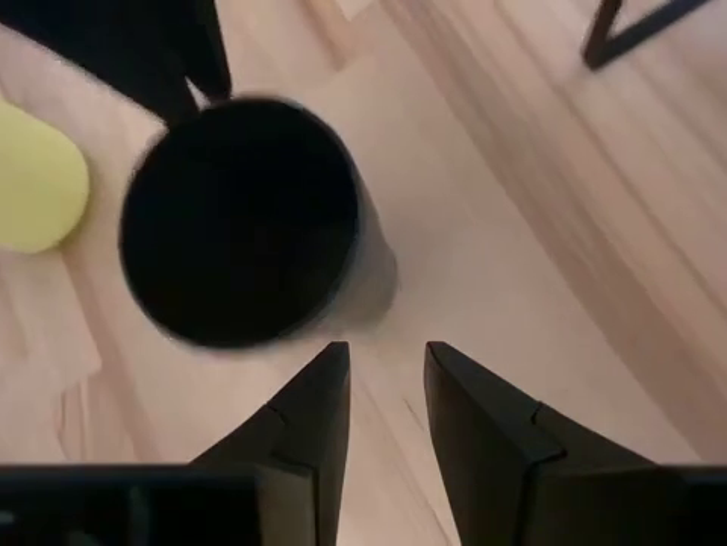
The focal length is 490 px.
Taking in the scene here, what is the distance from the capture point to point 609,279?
0.783ft

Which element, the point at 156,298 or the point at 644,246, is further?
the point at 644,246

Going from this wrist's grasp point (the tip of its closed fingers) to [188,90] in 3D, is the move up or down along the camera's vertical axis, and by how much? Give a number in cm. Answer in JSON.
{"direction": "up", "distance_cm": 7.5}

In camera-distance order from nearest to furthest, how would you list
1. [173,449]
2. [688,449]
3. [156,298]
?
[156,298] → [688,449] → [173,449]

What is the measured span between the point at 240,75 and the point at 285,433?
287 mm

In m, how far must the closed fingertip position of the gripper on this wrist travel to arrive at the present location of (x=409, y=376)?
0.146

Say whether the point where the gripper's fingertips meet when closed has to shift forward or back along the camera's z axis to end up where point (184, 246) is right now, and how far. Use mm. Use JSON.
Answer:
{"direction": "forward", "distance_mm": 62}

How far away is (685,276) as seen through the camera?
0.232 metres

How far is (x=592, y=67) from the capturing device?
256 millimetres

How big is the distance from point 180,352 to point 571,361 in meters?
0.210

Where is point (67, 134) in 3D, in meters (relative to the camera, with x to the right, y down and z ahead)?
(-0.202, -0.094, 0.326)

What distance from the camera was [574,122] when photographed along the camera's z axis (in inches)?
10.04

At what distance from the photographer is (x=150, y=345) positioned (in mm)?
285

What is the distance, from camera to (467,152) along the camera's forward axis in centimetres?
26.4

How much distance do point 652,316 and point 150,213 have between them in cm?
22.1

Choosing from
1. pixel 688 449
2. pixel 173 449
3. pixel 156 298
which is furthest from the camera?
pixel 173 449

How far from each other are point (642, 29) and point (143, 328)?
1.046ft

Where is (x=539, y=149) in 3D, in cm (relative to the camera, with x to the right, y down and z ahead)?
(9.1, -6.4, 25.6)

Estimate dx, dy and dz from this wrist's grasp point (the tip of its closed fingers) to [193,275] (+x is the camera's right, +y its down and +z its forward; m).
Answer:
(-0.068, -0.018, 0.063)

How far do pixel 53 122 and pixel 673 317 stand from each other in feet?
1.285

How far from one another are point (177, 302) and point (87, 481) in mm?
130

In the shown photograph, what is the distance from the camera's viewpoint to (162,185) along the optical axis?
0.160 m

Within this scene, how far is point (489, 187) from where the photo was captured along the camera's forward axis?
0.259 m

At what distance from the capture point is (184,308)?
0.514 ft

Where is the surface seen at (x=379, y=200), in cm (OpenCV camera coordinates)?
(0.8, -3.9, 27.0)

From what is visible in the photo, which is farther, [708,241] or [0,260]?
[0,260]

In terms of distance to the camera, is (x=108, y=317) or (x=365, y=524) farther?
(x=108, y=317)
